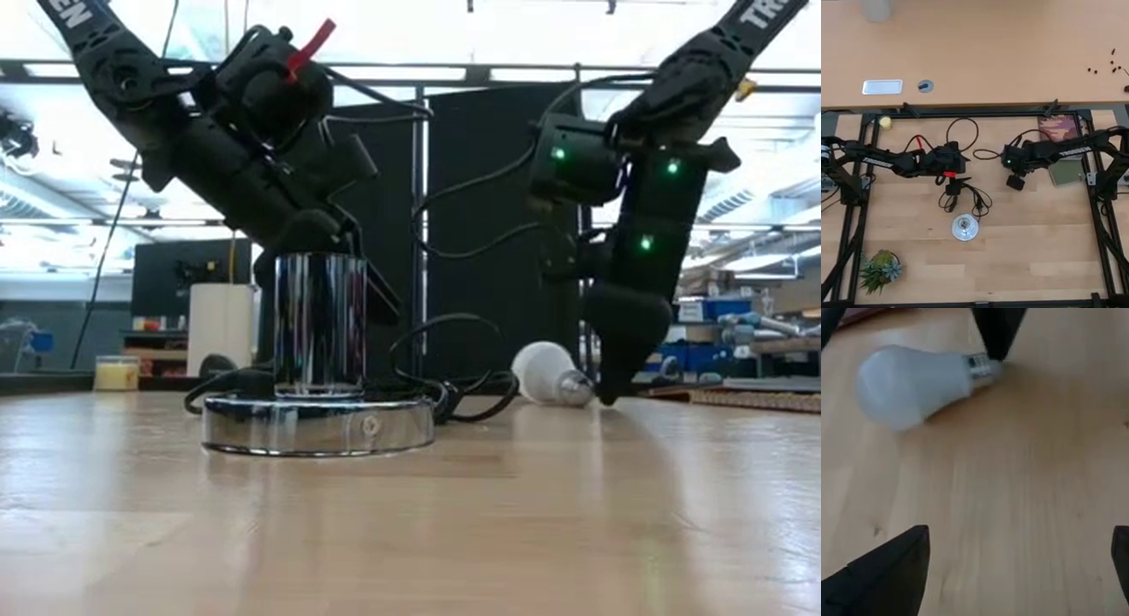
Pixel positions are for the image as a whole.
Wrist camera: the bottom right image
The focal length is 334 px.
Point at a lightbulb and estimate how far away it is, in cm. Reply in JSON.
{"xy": [909, 386], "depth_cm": 23.6}
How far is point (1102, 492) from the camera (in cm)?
19.7
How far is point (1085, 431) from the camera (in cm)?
21.9
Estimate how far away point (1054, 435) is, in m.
0.226
